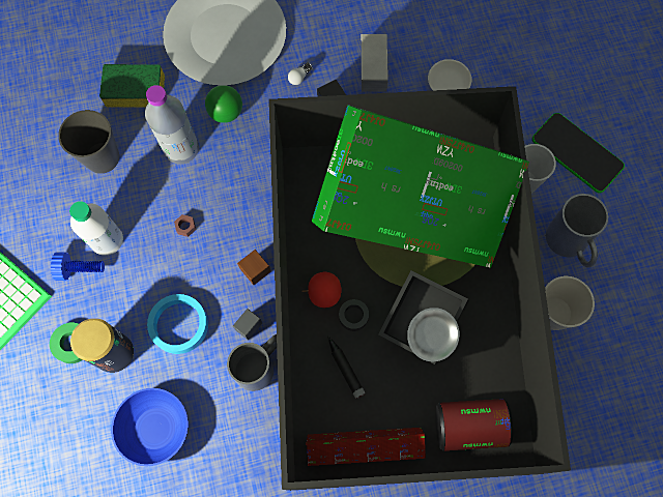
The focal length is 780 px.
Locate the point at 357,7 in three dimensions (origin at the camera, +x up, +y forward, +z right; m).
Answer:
(0.465, 1.498, 0.051)

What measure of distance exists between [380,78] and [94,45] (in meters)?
0.548

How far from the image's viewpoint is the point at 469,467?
1.230 m

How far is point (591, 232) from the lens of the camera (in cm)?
132.1

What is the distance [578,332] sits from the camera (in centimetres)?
129.6

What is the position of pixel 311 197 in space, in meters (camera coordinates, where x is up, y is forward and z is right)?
(0.091, 1.376, -0.036)

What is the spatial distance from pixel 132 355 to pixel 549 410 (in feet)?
2.196

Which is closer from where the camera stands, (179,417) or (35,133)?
(179,417)

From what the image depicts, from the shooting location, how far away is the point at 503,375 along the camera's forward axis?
1274mm

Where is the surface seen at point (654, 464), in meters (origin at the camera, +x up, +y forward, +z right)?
(-0.345, 1.229, 0.516)

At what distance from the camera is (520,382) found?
4.165 feet

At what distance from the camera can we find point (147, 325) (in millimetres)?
1289

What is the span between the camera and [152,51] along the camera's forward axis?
1476mm

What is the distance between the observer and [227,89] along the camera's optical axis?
1.378m

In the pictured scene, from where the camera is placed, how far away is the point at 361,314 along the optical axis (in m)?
1.310

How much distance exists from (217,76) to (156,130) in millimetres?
217

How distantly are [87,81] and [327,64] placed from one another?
1.472 feet

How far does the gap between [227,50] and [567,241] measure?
2.349ft

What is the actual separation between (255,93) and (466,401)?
67.5 centimetres
